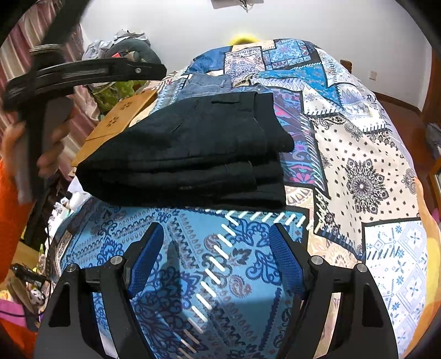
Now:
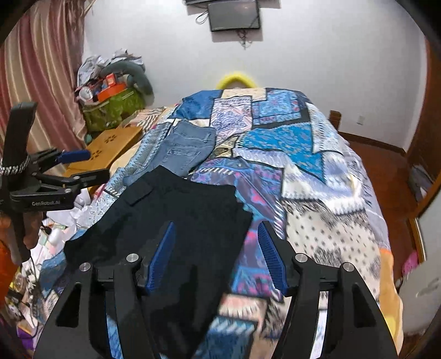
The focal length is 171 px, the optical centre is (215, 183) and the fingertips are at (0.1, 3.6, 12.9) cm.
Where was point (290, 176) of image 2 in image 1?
[309, 96]
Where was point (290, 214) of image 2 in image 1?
[315, 127]
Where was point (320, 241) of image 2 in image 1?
[350, 153]
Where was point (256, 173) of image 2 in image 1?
[275, 94]
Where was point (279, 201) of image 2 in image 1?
[302, 115]
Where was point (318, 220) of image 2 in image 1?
[343, 132]
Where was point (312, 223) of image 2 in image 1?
[339, 136]
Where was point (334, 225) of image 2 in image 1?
[360, 136]
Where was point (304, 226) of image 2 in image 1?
[332, 139]
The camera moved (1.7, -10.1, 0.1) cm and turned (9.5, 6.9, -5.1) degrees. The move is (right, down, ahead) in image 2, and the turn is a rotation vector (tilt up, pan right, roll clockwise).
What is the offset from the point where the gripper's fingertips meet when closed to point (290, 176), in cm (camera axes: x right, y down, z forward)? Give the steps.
Same point in image 1: (309, 96)
Lens distortion: too large to triangulate
Estimated depth ≈ 33.6 cm
Right of the camera ≈ 15.9 cm
Down from the camera ≈ -1.4 cm
From the fingertips = (right, down, depth) - fingertips = (15.9, -1.4, 33.6) - (0.1, 3.6, 12.9) = (15.8, -5.0, 20.7) cm
Between the fingers? no
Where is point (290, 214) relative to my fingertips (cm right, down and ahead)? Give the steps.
Same point in image 1: (315, 127)
Lens distortion: too large to triangulate
Estimated depth ≈ 30.1 cm
Right of the camera ≈ 14.4 cm
Down from the camera ≈ 6.0 cm
From the fingertips = (right, down, depth) - fingertips = (14.4, 6.0, 30.1) - (0.1, 3.6, 12.9) = (14.3, 2.4, 17.2) cm
Between the fingers? no
